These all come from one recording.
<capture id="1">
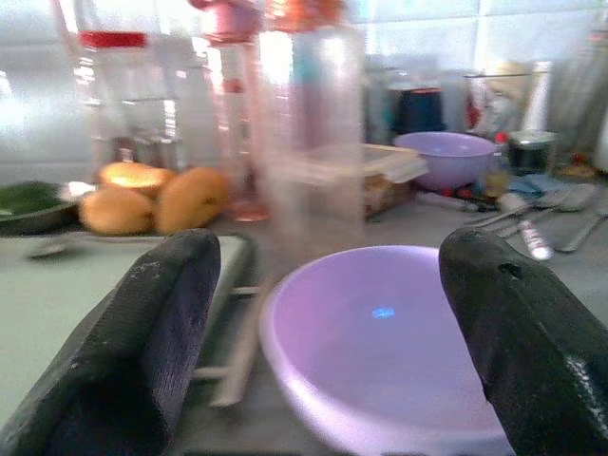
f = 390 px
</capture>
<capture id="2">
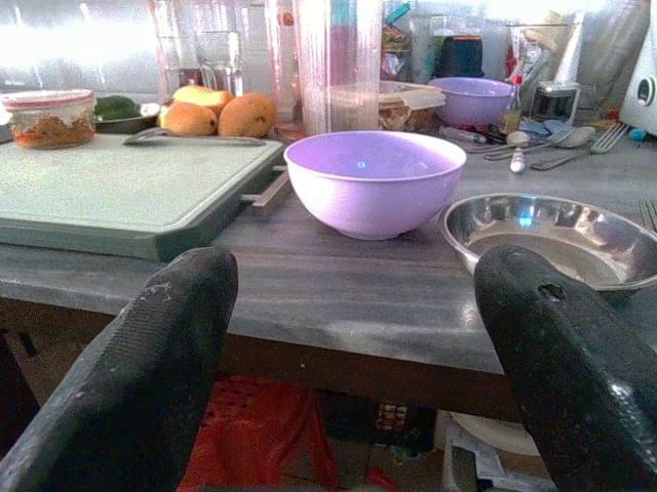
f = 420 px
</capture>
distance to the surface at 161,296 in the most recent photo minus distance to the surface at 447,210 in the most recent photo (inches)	-9
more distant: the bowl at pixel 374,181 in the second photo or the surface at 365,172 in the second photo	surface at 365,172 in the second photo
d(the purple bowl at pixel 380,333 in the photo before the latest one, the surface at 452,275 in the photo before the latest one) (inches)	6
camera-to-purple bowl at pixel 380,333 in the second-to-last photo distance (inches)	9
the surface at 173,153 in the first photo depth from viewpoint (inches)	23
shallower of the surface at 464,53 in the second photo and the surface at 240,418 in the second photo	surface at 240,418 in the second photo
